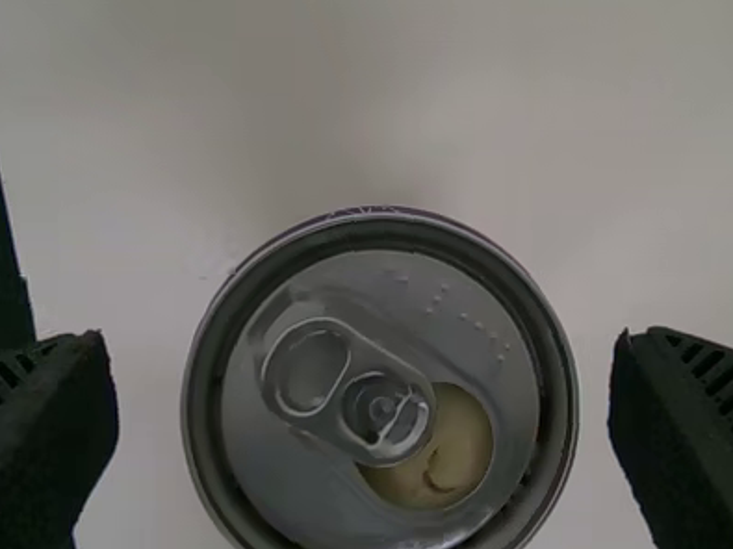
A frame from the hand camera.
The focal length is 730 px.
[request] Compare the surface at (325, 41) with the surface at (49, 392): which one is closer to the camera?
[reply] the surface at (49, 392)
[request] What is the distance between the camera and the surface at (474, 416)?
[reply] 100 mm
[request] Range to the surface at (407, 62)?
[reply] 250 mm
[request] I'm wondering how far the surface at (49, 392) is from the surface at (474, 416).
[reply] 57 mm
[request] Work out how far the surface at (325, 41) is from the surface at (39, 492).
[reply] 192 mm
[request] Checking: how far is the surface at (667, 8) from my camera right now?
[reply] 250 mm
